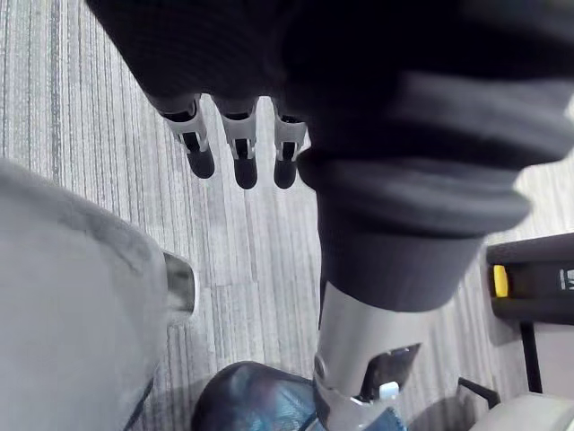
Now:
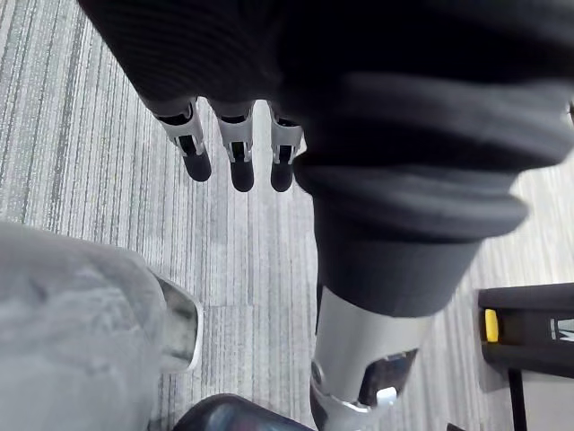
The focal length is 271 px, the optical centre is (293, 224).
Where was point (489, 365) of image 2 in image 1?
[499, 320]
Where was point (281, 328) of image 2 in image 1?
[287, 299]
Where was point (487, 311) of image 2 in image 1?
[496, 267]
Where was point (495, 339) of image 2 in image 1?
[505, 294]
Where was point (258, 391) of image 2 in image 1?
[270, 360]
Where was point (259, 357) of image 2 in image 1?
[269, 328]
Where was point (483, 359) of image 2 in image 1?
[493, 314]
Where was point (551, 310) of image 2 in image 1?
[560, 262]
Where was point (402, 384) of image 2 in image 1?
on the gripper
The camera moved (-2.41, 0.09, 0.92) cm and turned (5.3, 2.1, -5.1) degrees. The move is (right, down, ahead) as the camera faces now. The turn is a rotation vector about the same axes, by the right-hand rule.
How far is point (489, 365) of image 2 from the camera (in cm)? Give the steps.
Match in image 1: (499, 320)
Lens distortion: small
Corrected for the turn = (499, 320) rotated by (-5.3, -2.1, 5.1) degrees = (481, 364)
Parallax in x = 481 - 489 = -8 px, too small to triangulate
Depth by eye ≈ 109.4 cm
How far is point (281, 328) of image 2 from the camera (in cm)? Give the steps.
Match in image 1: (287, 299)
Lens distortion: small
Corrected for the turn = (287, 299) rotated by (-5.3, -2.1, 5.1) degrees = (269, 326)
Parallax in x = 269 - 281 = -12 px
Pixels from centre = 269 - 293 = -24 px
Depth = (focal length * move right - pixels from centre * move ahead) / parallax = (271 * (-2.41) - (-24) * 0.92) / (-12) = (-653.11 - (-22.08)) / (-12) = -631.03 / (-12) = 52.6 cm
